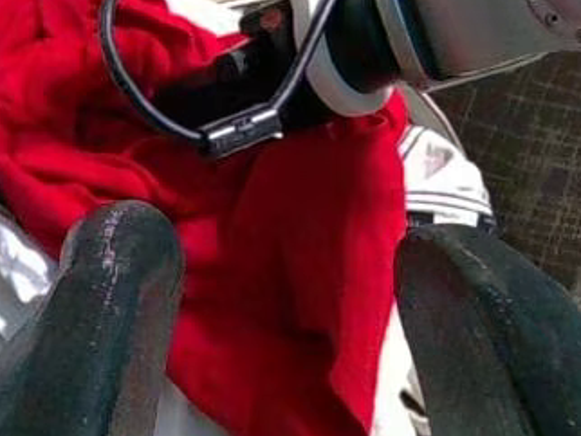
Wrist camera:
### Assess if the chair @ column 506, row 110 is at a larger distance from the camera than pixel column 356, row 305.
yes

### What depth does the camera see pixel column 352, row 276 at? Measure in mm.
about 308 millimetres

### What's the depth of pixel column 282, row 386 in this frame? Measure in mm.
about 282 millimetres

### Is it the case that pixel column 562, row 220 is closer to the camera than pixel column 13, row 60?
no

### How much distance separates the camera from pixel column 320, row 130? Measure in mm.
about 321 millimetres

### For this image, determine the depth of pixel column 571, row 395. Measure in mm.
about 64 millimetres

